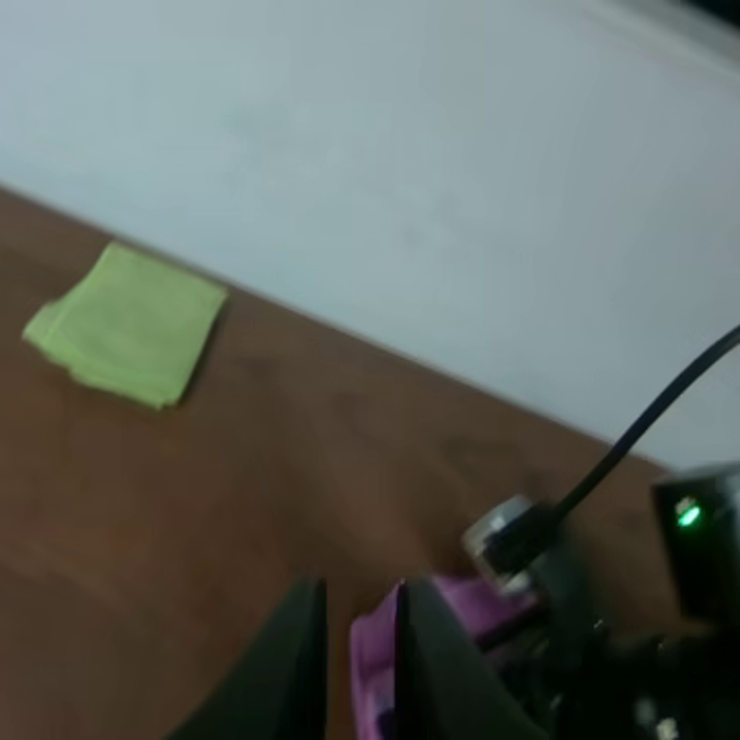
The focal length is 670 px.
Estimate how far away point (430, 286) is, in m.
0.674
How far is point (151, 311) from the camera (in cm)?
58.0
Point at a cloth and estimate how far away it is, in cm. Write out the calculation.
Location: (120, 331)
Opposite edges: (65, 298), (197, 355)
Apparent size = √((197 - 65)² + (355 - 298)²) = 144 px
Real size ≈ 12.0 cm
Distance from the camera = focal length · real size / apparent size = 670 · 12.0 / 144 = 55.8 cm
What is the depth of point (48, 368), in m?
0.538
